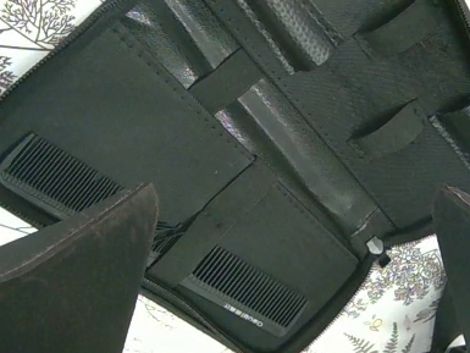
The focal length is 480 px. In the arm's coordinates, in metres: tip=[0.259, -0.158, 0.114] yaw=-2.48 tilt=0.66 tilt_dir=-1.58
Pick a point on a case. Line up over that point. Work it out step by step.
Case: pixel (286, 0)
Spot straight below the gripper: (214, 113)
Offset right in the image ≈ 0.028 m
Offset up in the image ≈ 0.051 m
Image right, in the arm's axes = (cos(yaw), sin(yaw)) = (cos(-2.48), sin(-2.48)) = (-0.789, -0.614)
Image up, in the arm's axes = (-sin(yaw), cos(yaw)) = (0.614, -0.789)
Move = offset right × image right + offset up × image up = 0.028 × (-0.789, -0.614) + 0.051 × (0.614, -0.789) = (0.009, -0.057) m
New position = tip + move = (0.259, -0.158) + (0.009, -0.057) = (0.268, -0.215) m
Distance to move = √(0.009² + (-0.057)²) = 0.058 m
Lined up to begin with (within 0.02 m)? 0.058 ≥ 0.02, so no
